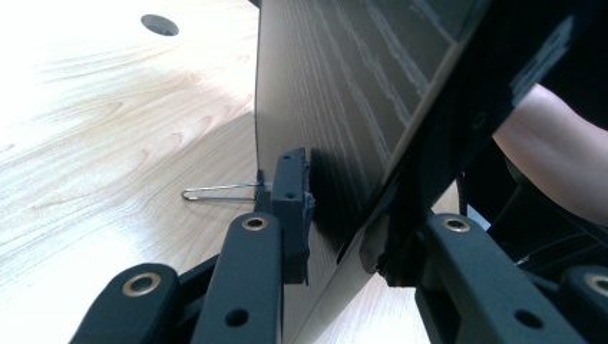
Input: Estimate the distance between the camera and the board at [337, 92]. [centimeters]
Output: roughly 9.1 cm
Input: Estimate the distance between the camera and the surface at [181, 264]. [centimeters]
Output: roughly 24.6 cm
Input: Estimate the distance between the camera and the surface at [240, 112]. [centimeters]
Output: roughly 39.3 cm
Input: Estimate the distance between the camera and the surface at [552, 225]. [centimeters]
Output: roughly 44.5 cm
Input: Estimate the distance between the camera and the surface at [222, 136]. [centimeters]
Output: roughly 35.3 cm
